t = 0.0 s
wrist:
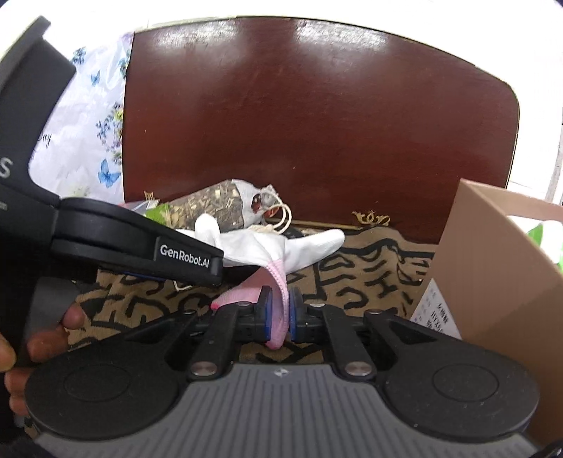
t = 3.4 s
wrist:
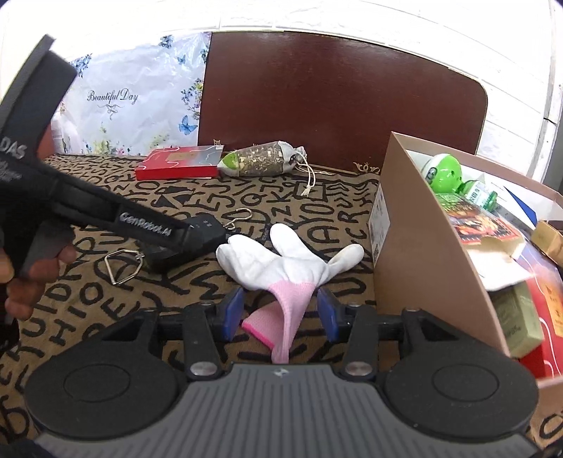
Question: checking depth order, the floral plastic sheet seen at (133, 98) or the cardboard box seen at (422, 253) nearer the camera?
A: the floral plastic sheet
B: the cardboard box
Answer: B

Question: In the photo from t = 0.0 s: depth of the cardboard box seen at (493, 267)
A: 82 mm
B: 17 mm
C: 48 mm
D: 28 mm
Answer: A

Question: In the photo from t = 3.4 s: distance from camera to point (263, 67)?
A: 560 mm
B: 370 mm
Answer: B

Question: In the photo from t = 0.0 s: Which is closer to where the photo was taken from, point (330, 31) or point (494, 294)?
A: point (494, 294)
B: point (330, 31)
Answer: A

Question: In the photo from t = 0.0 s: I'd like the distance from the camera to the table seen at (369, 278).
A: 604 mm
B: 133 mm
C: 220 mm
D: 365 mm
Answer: C

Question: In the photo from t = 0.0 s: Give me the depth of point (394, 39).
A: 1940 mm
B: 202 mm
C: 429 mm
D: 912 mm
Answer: B

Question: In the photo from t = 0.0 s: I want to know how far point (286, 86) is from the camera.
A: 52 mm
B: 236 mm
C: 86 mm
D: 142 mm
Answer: B

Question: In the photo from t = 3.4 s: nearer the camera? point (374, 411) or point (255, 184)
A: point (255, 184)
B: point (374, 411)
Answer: B

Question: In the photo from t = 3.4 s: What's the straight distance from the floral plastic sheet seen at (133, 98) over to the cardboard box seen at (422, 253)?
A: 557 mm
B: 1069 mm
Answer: A

